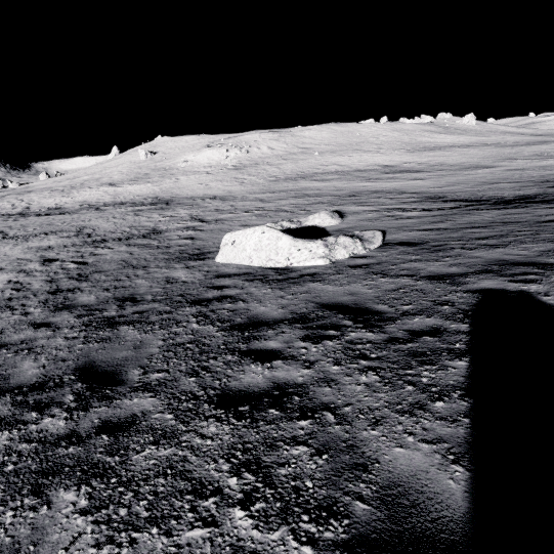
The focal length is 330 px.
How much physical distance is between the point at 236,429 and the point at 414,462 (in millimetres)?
1630

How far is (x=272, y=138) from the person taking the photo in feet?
212

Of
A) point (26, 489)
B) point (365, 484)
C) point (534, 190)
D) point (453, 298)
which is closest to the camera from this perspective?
point (365, 484)

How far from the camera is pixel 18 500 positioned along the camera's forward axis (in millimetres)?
2700

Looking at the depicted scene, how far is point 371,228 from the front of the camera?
14.0 meters

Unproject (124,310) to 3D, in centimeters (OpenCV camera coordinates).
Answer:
(-359, 80, 761)

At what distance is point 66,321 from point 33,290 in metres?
4.58

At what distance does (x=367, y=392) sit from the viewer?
3481mm

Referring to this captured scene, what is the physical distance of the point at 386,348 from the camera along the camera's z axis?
14.3 feet

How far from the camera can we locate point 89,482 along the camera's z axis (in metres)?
2.78

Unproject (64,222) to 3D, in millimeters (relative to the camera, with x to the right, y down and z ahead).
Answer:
(-16898, -4268, 25881)

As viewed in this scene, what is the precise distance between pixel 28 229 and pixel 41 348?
919 inches

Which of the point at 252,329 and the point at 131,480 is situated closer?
the point at 131,480

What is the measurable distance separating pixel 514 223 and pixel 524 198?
25.0ft

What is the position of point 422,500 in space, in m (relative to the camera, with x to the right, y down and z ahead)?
(1.01, 1.55, 2.22)

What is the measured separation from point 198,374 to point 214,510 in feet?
7.00

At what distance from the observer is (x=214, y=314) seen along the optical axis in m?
6.53

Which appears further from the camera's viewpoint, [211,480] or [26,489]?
[26,489]

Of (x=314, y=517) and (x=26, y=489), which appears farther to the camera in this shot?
(x=26, y=489)

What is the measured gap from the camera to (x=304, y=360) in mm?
4326

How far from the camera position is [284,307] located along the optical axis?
637 centimetres

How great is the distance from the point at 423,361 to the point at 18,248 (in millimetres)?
21571

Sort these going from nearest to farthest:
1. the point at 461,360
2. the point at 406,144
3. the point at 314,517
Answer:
the point at 314,517, the point at 461,360, the point at 406,144
